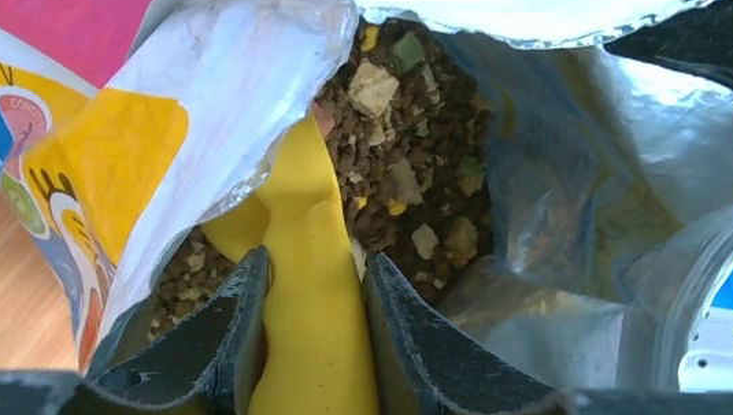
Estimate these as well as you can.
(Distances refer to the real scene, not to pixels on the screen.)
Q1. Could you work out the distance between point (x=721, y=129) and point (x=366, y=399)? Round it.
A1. Approx. 15 cm

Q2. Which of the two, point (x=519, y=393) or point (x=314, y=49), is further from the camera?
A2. Point (x=314, y=49)

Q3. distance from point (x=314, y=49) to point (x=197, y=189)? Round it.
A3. Approx. 4 cm

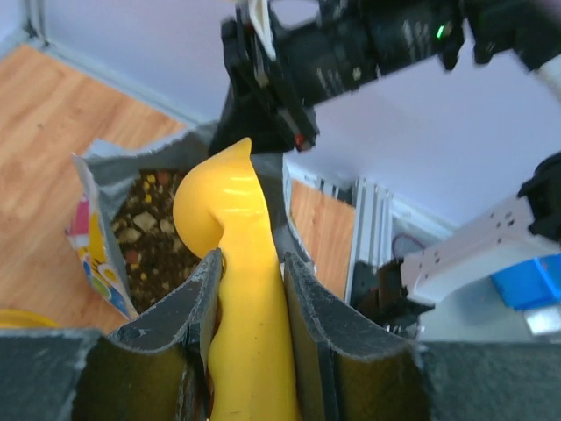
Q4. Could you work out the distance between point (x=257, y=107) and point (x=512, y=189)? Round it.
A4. Approx. 72 cm

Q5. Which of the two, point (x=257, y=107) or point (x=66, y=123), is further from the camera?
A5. Point (x=66, y=123)

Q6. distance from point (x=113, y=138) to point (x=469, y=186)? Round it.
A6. Approx. 71 cm

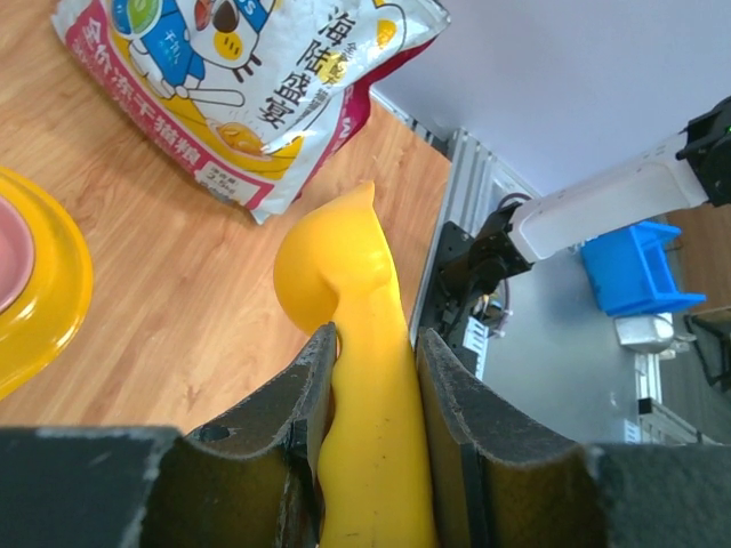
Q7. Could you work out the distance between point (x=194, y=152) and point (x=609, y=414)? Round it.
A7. Approx. 75 cm

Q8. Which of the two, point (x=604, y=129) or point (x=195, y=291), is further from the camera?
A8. Point (x=604, y=129)

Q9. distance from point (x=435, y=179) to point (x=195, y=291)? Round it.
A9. Approx. 42 cm

